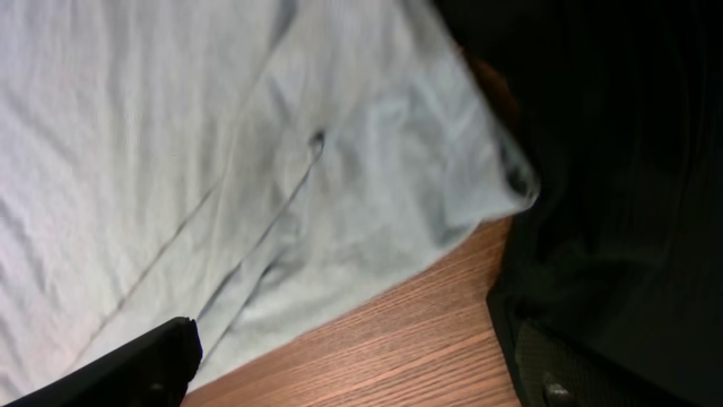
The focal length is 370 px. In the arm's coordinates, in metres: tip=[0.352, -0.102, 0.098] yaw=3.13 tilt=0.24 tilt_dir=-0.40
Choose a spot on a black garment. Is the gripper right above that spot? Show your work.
Black garment: at (611, 282)
Going straight down, the gripper lands at: (404, 201)
Error right in the picture ≈ 0.101 m
Error up in the picture ≈ -0.028 m
Picture right, in the arm's axes = (cos(yaw), sin(yaw)) = (cos(3.13), sin(3.13)) = (-1.000, 0.012)
Picture up, in the arm's axes = (-sin(yaw), cos(yaw)) = (-0.012, -1.000)
Move = error right × picture right + error up × picture up = 0.101 × (-1.000, 0.012) + (-0.028) × (-0.012, -1.000) = (-0.101, 0.029) m
Target = tip + move = (0.352, -0.102) + (-0.101, 0.029) = (0.251, -0.073) m
Length of the move = √((-0.101)² + 0.029²) = 0.105 m
Lined up (within 0.02 m)? 0.105 ≥ 0.02, so no
